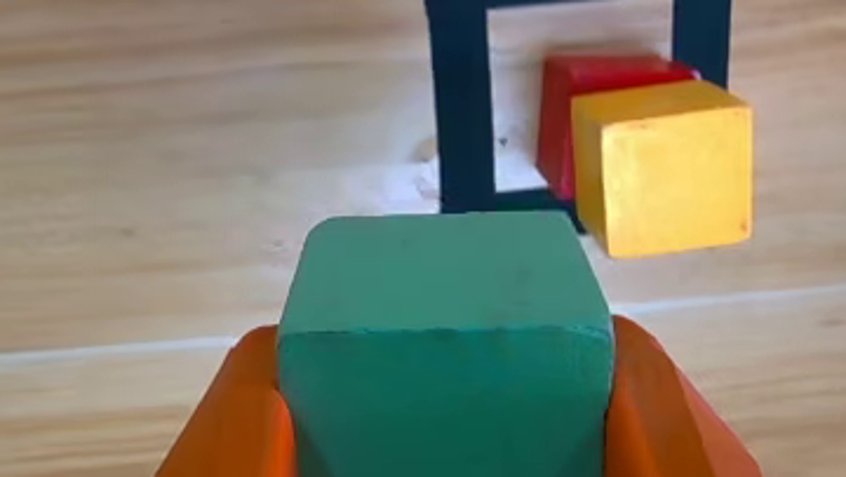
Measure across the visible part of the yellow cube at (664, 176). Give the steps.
Actual span ≈ 4.9 cm
Endpoints: (659, 84), (669, 251)
Apparent span = sqrt((669 - 659)^2 + (251 - 84)^2) = 167 px
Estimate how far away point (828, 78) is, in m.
0.32
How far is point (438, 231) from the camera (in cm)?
13.5
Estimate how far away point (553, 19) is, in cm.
31.0
